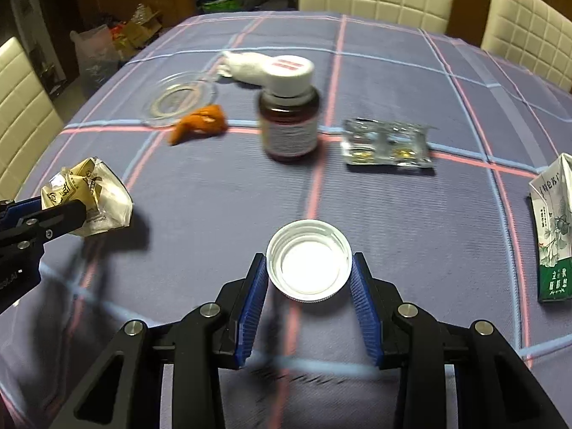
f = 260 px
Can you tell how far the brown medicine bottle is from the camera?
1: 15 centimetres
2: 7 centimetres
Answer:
1: 15 centimetres
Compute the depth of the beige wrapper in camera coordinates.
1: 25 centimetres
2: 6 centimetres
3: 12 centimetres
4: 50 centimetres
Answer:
3: 12 centimetres
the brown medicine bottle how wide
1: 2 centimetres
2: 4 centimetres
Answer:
2: 4 centimetres
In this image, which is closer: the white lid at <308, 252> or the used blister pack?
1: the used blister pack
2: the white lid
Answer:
2: the white lid
